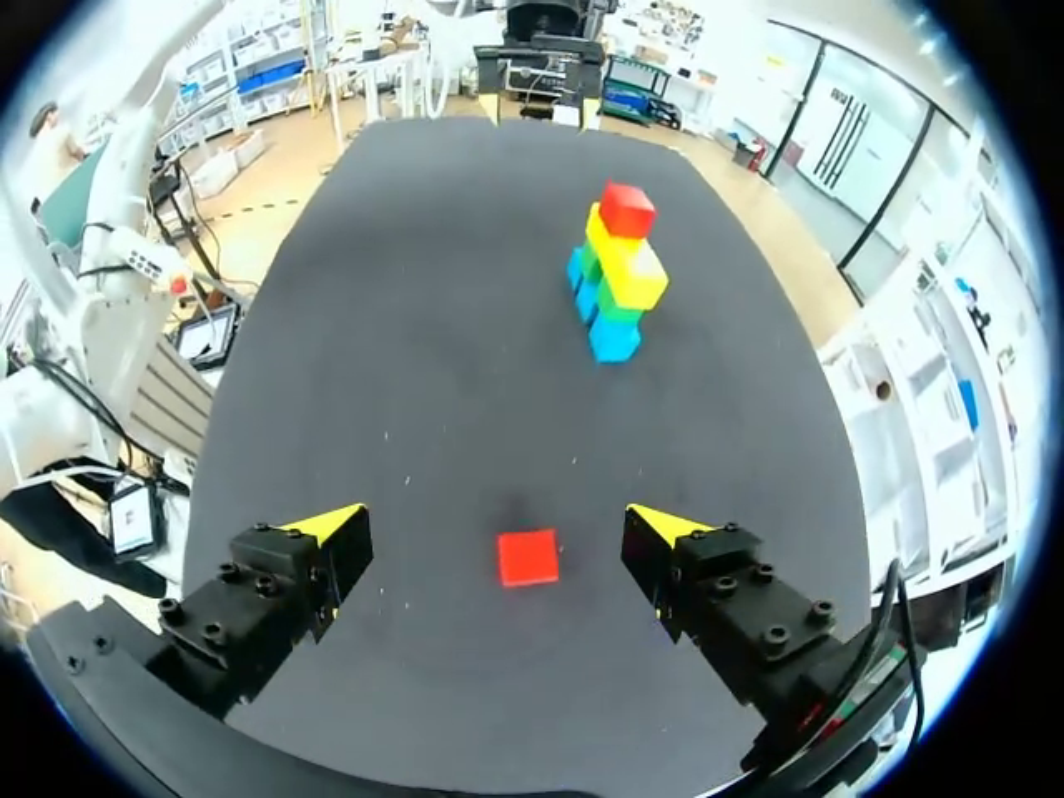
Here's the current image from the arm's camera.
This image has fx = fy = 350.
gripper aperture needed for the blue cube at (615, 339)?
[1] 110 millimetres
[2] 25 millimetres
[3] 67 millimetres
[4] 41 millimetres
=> [4]
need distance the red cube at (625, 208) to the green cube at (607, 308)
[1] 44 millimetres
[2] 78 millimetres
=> [2]
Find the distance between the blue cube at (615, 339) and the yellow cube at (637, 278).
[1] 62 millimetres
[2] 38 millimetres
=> [1]
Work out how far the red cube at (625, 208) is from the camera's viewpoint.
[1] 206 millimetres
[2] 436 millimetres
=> [1]
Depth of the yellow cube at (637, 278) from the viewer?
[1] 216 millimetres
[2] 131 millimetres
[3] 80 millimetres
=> [1]
